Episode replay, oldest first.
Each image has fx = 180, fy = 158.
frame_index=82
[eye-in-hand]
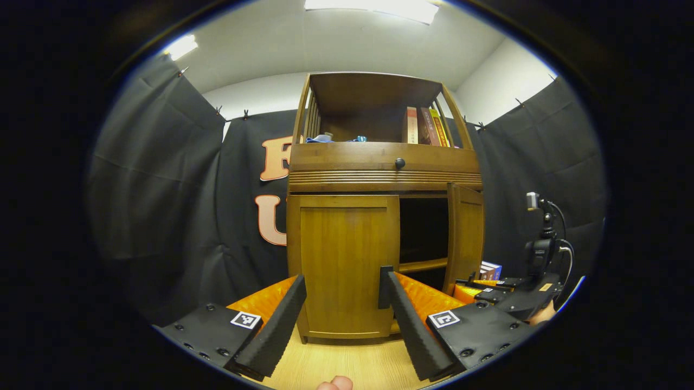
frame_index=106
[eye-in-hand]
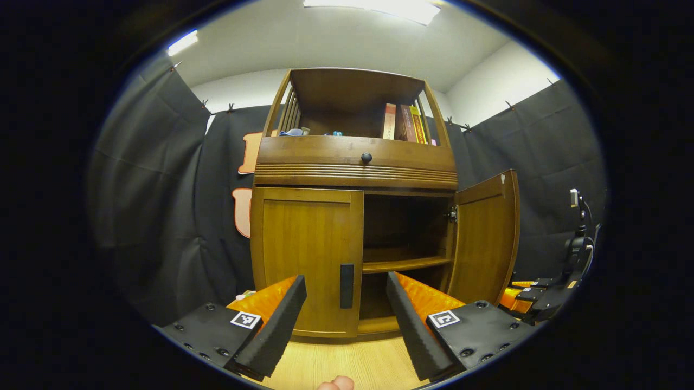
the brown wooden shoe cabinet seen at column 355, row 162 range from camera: 429 mm
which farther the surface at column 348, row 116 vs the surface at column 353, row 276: The surface at column 348, row 116
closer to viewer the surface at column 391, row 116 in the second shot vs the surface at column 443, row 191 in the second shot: The surface at column 443, row 191 in the second shot
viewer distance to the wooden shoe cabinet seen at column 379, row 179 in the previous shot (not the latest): 428 mm
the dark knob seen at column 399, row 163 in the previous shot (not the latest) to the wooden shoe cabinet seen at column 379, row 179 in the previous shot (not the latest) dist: 70 mm
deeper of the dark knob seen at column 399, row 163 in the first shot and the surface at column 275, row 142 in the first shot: The surface at column 275, row 142 in the first shot
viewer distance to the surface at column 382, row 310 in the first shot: 379 mm
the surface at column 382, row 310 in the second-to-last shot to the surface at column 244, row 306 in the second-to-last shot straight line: 440 mm
